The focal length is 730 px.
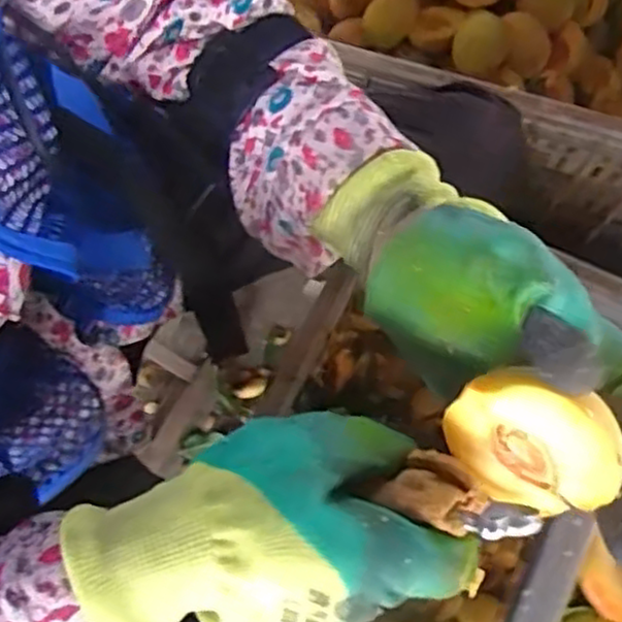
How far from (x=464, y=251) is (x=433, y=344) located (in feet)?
0.180

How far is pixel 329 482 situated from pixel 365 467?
0.056 ft

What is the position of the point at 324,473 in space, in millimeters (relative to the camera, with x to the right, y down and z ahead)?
(5, 61, 273)

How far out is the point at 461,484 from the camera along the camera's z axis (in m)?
0.280

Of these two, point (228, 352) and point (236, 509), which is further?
point (228, 352)

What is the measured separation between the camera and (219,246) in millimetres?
489

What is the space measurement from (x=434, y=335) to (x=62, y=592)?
0.173 metres

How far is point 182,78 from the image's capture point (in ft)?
1.182

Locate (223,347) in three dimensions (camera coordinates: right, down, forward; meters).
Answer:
(-0.070, 0.029, 0.590)

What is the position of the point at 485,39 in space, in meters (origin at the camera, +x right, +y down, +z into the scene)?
(0.187, -0.291, 0.782)

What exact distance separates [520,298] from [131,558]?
0.167m

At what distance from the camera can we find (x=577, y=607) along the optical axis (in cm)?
39.0

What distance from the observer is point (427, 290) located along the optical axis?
0.291 meters

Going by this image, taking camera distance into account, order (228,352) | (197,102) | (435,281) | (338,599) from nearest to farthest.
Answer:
(338,599), (435,281), (197,102), (228,352)

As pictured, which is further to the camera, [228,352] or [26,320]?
[228,352]

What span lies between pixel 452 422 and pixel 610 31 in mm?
772

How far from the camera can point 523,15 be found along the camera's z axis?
77.7 centimetres

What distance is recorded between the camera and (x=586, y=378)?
251 millimetres

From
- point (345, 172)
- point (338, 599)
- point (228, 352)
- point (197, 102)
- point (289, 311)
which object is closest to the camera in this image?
point (338, 599)

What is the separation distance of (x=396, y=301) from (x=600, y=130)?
414 millimetres

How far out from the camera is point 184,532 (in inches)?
10.46

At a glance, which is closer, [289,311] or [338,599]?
[338,599]

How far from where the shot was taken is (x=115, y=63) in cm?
36.6
